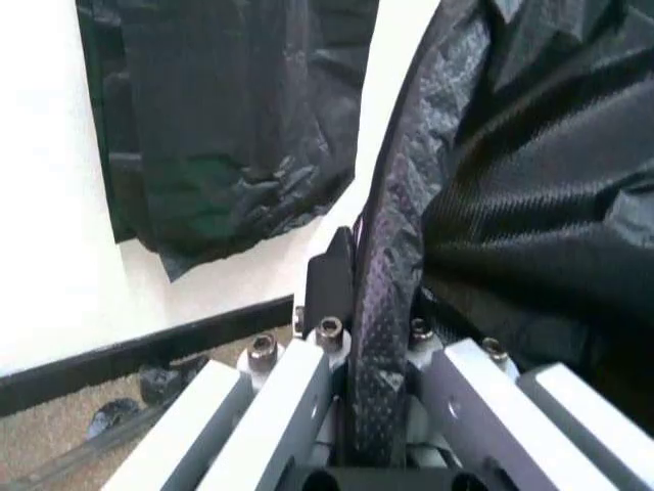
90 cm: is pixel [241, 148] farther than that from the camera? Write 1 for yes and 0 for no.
0
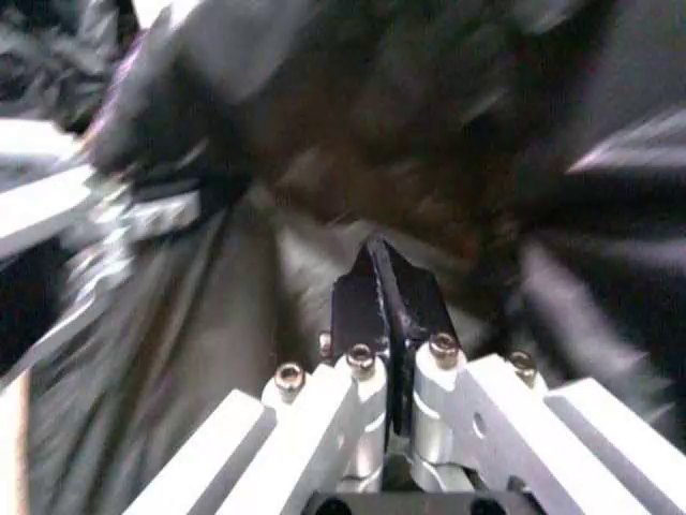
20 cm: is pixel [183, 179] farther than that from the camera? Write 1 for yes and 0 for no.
0
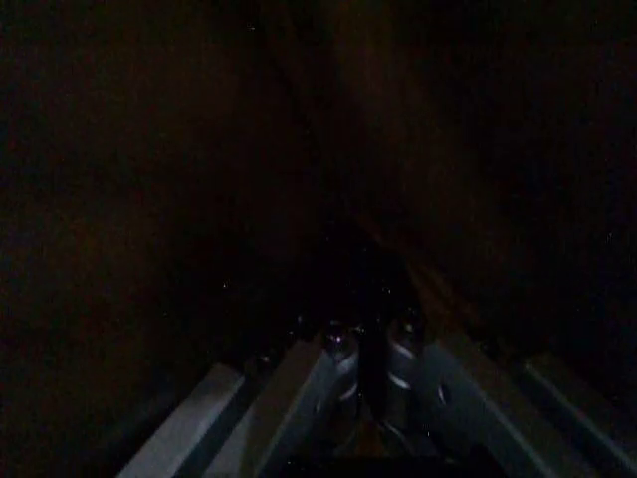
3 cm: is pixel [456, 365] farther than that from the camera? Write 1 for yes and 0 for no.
1
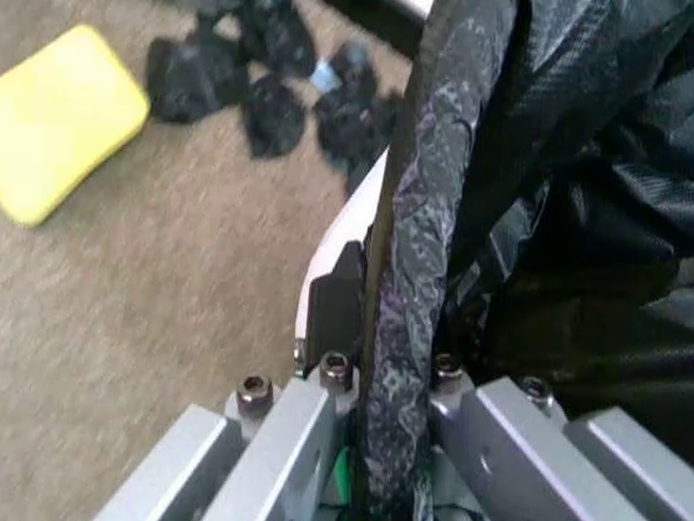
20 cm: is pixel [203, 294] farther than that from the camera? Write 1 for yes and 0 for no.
1
